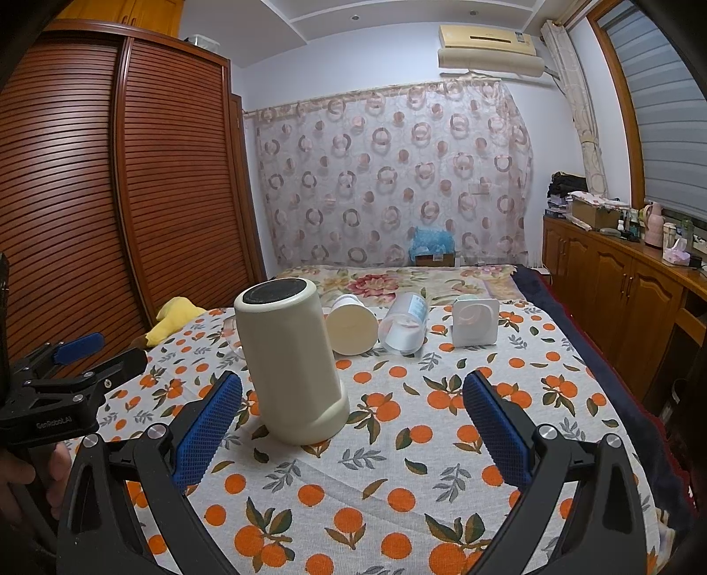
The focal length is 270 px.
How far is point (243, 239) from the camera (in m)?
1.405
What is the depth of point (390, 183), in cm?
201.6
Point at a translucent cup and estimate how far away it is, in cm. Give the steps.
Location: (404, 330)
Endpoints: (384, 317), (426, 328)
Span in the image = √((426 − 384)² + (328 − 317)²) = 43 px
Physical span ≈ 5.4 cm
Distance = focal length × physical span ÷ span in the image = 270 × 5.4 ÷ 43 = 33.9 cm
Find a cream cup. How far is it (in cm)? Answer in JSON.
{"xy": [351, 325], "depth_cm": 33.9}
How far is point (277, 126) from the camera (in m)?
1.988
